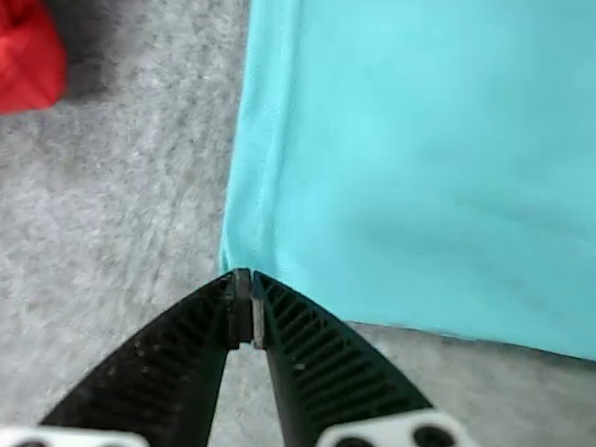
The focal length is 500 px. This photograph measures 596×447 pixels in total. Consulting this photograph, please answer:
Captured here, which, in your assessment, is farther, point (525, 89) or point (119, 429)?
point (525, 89)

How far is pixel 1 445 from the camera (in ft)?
0.23

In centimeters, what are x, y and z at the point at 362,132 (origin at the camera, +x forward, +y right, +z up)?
(19.1, 2.5, 3.5)

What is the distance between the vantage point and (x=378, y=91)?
190mm

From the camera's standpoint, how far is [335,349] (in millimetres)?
99

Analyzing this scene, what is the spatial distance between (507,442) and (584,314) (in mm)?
58

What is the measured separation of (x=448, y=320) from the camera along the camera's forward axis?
198 millimetres

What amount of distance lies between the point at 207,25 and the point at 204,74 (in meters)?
0.02

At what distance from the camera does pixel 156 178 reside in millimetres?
189

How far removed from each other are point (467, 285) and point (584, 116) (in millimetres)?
77

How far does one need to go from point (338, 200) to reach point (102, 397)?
125mm

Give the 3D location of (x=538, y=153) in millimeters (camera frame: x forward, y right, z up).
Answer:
(194, 91, 27)

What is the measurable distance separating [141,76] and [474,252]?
0.473ft

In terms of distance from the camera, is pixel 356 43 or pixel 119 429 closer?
pixel 119 429

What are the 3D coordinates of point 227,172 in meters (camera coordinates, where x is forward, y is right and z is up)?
(0.190, -0.027, 0.019)

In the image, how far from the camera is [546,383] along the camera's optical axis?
203 mm

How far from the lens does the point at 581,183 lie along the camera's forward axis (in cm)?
19.6

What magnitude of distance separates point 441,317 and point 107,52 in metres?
0.16

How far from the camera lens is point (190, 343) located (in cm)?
10.1

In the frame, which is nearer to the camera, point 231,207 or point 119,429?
point 119,429

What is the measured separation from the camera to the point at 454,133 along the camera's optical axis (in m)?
0.19
